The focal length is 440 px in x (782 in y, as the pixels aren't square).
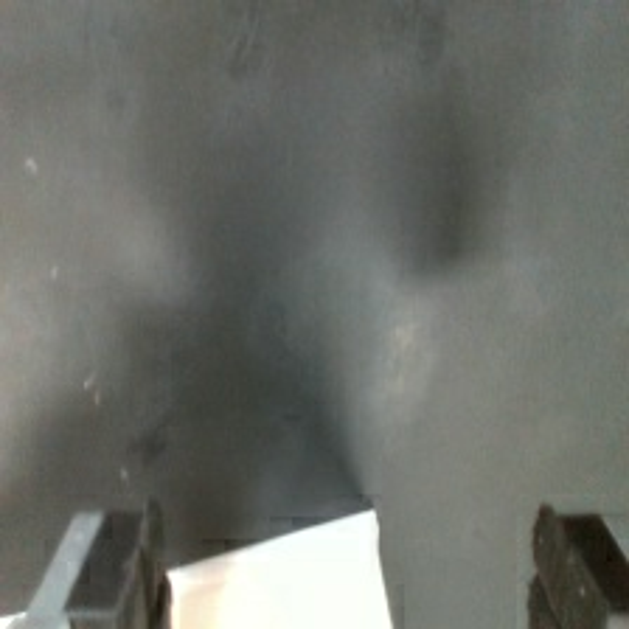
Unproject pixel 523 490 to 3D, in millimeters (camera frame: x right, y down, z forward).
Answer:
(58, 29, 126)

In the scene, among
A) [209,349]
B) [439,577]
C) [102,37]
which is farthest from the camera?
[439,577]

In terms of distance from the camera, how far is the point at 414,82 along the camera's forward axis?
87 mm

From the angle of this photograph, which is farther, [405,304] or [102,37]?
[405,304]

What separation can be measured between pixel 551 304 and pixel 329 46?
0.217 ft

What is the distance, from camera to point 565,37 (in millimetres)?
90

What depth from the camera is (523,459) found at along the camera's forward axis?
123 mm

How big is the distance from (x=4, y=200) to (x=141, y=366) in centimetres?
3.0

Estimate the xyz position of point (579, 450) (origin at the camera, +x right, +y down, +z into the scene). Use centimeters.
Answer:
(7.3, 2.2, 12.5)

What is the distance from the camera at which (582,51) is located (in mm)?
91

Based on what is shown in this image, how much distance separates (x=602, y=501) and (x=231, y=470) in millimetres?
110

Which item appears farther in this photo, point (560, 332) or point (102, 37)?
point (560, 332)

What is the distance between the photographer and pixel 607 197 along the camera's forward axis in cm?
10.2

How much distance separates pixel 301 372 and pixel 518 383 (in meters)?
0.06

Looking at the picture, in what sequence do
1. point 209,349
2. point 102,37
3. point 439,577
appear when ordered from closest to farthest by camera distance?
point 102,37 < point 209,349 < point 439,577

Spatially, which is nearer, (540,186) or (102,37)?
(102,37)

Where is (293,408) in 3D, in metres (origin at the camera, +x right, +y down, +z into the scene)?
(-0.006, 0.013, 0.105)

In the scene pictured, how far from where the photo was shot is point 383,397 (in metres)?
0.11

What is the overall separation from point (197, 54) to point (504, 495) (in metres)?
0.10

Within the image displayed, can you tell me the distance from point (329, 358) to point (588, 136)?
0.206 feet

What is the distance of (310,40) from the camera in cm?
8.2

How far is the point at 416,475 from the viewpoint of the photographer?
0.12 m

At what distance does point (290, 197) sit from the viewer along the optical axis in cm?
9.0
